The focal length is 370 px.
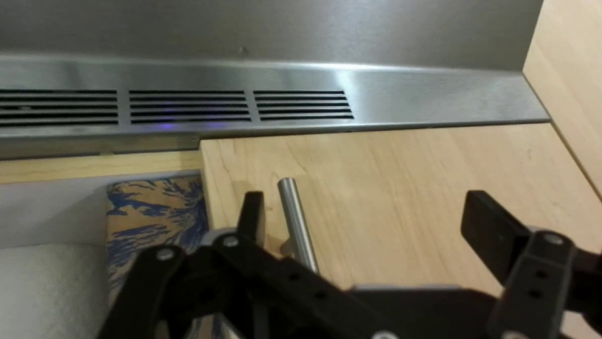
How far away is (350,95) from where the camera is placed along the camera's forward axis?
1.056ft

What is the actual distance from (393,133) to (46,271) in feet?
1.04

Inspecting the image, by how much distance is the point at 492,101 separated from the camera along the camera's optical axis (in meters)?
0.38

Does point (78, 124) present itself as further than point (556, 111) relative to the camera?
No

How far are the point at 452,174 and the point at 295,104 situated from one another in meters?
0.15

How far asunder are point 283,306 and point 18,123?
22.3 cm

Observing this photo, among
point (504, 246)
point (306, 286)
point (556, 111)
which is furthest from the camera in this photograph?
point (556, 111)

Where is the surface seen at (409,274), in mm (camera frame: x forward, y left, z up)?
(254, -74, -72)

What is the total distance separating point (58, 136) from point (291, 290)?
0.21m

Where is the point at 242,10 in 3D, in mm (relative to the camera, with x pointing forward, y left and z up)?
(274, 44, 118)

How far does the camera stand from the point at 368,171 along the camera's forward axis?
28.9 centimetres

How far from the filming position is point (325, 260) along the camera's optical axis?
24.0 cm

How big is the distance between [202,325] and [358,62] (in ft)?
0.82

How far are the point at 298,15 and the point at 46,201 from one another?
22.9 centimetres

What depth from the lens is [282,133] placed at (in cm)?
28.6

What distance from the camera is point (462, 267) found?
0.894 feet

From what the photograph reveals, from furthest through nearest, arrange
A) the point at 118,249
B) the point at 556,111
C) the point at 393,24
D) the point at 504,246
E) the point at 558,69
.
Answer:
the point at 558,69
the point at 556,111
the point at 393,24
the point at 118,249
the point at 504,246

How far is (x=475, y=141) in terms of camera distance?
0.35 meters

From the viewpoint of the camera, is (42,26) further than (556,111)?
No

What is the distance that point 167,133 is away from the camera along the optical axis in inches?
9.94

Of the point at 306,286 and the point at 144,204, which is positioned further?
the point at 144,204

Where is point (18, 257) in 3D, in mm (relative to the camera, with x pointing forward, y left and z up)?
(306, 236, -73)

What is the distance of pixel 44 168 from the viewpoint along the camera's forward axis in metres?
0.23
